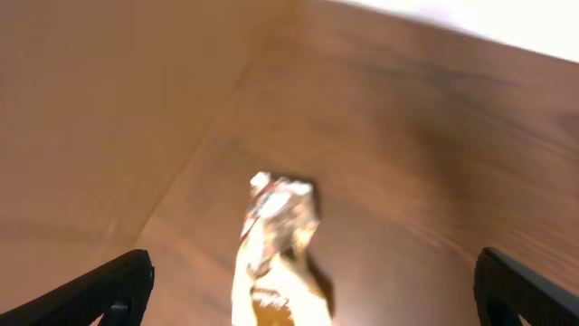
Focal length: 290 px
Question: Give the pixel coordinates of the crumpled wrapper.
Answer: 276,244

Question: Depth to the spot at 544,63, please. Round it.
Answer: 0.46 m.

